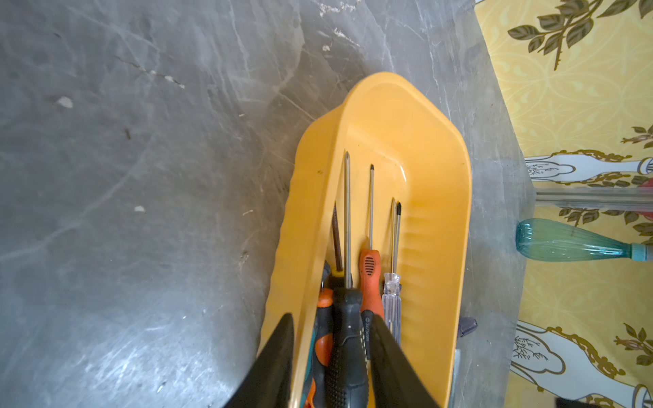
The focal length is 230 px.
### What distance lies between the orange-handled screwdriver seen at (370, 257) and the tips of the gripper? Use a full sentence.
The gap from the gripper tips to the orange-handled screwdriver seen at (370, 257) is around 118 millimeters.

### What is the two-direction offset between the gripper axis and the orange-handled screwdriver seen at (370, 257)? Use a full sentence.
To center the orange-handled screwdriver seen at (370, 257) on the tool axis, the gripper moves 39 millimeters right and 50 millimeters down.

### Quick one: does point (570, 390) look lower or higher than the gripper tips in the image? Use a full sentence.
Point (570, 390) is lower in the image.

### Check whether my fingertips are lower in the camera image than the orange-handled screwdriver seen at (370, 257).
Yes.

